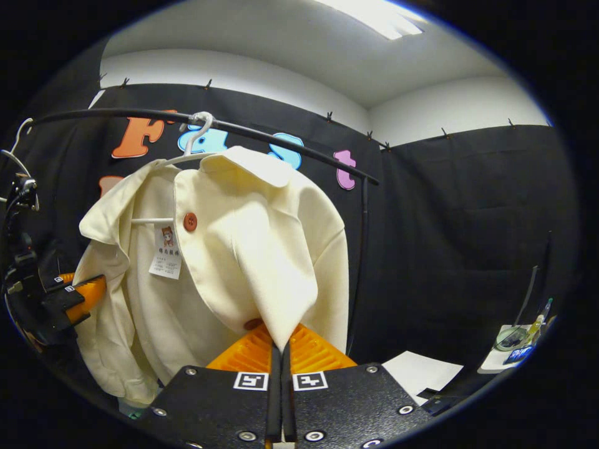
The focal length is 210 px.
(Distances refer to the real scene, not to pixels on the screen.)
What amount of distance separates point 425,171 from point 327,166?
76.8 cm

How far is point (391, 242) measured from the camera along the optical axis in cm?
132.0

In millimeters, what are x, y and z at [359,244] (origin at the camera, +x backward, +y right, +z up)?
(-1212, 378, -142)

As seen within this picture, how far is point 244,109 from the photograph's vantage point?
2.954 feet

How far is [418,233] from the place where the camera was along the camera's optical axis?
1173 mm

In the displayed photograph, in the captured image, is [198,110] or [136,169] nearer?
[136,169]

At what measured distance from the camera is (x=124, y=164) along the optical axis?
0.569m

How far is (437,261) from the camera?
1021 mm

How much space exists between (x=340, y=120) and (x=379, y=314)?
2.467 meters

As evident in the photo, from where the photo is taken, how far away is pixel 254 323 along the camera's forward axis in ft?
0.388

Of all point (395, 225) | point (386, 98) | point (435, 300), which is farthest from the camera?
point (386, 98)

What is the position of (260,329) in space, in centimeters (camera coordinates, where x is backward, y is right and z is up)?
(-10.7, -2.3, -7.5)

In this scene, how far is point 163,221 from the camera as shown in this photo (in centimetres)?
23.6

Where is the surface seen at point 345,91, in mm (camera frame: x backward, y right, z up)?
(-2216, 735, 2170)

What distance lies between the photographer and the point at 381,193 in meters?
1.410

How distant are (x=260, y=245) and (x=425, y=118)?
2594 mm

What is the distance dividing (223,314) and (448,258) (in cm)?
130.6

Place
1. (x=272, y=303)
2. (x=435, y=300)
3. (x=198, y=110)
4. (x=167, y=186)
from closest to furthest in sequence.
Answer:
(x=272, y=303)
(x=167, y=186)
(x=198, y=110)
(x=435, y=300)

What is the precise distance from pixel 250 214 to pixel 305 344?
0.327 feet

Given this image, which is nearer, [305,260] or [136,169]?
[305,260]

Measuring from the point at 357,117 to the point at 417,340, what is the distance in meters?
2.993

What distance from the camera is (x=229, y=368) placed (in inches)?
2.62

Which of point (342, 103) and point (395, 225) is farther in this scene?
point (342, 103)
